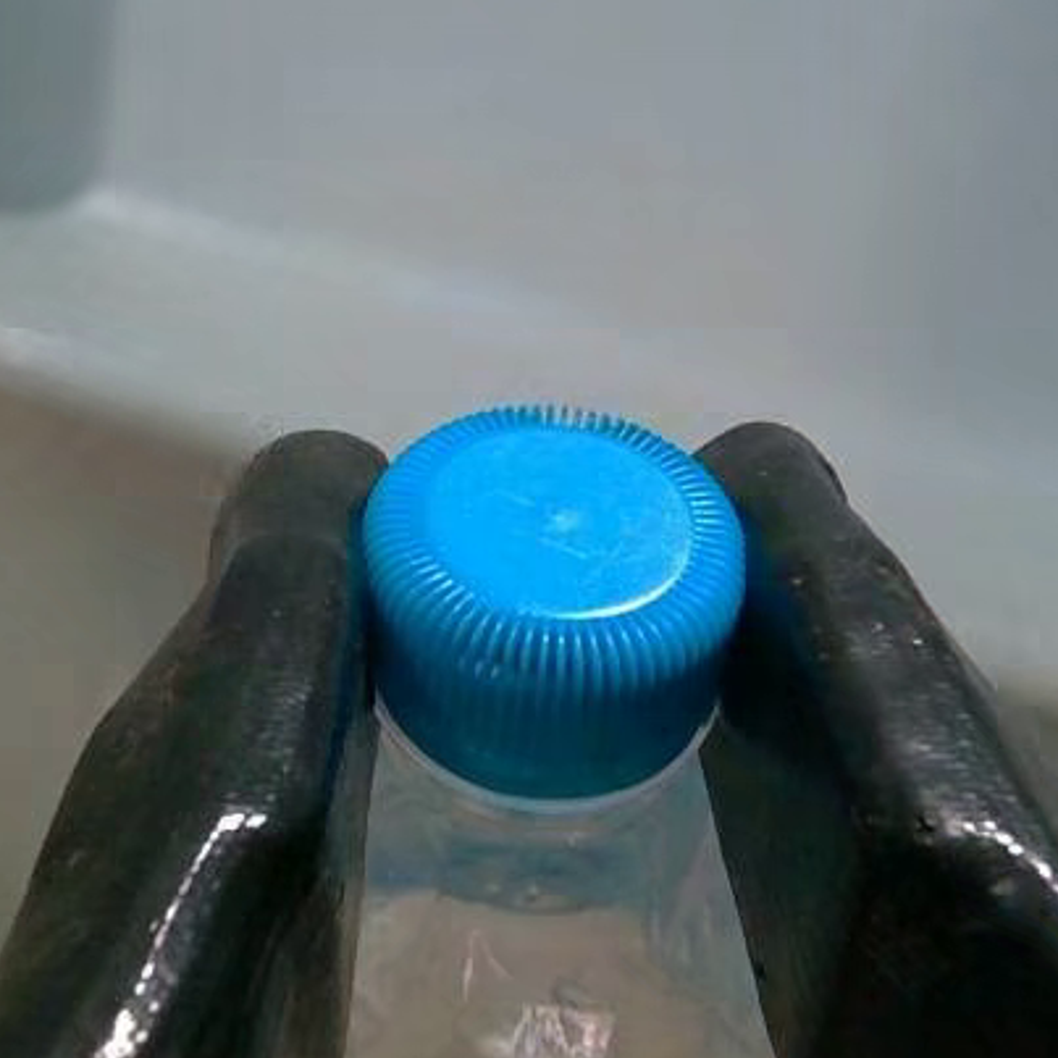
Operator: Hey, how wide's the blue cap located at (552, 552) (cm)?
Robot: ~2.6 cm
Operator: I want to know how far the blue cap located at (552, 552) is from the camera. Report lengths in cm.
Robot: ~7.7 cm
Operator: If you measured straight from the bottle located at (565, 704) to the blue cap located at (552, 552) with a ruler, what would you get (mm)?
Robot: ~11 mm
